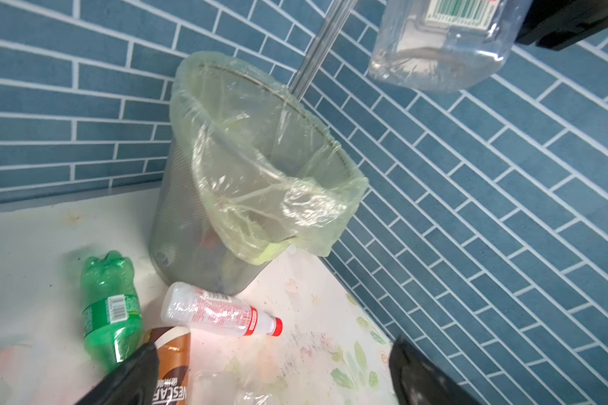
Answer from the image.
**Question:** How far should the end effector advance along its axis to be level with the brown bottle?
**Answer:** 5.5 inches.

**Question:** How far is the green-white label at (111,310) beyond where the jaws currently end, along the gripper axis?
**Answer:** 5.8 inches.

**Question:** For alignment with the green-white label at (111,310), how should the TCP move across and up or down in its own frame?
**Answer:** 7.6 inches left, then 5.4 inches down.

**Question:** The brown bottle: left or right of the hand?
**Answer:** Left.

